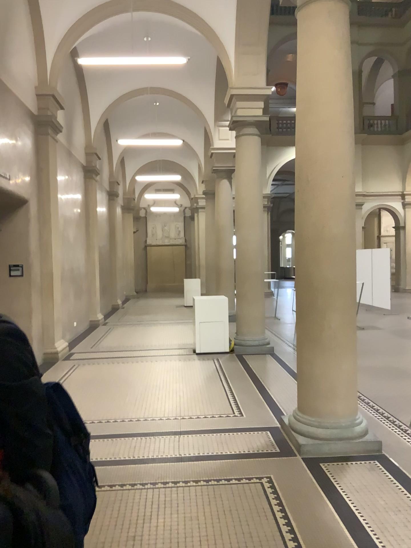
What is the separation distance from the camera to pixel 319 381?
4.07 m

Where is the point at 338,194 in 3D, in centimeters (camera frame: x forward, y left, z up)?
(399, -116, 64)

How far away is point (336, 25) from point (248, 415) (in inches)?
149

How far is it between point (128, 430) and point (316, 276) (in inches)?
91.9

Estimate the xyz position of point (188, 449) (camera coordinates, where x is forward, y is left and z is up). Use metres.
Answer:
(4.00, 0.14, -1.58)

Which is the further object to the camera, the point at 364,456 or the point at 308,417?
the point at 308,417

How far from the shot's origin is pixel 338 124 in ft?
13.1

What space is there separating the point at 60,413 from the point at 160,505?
2.15m

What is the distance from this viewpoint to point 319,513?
297 centimetres

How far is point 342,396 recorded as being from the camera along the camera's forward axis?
405 cm

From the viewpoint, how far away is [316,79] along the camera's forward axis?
3.97 meters

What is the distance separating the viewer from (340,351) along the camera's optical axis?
4020mm

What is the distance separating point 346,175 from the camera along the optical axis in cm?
401

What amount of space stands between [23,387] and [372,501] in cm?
283

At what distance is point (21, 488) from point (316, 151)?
3674mm

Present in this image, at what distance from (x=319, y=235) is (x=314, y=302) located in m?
0.59

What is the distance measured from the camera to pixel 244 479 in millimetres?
3436

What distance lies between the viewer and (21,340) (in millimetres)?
1301

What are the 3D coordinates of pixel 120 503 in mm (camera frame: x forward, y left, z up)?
(3143, 581, -1612)
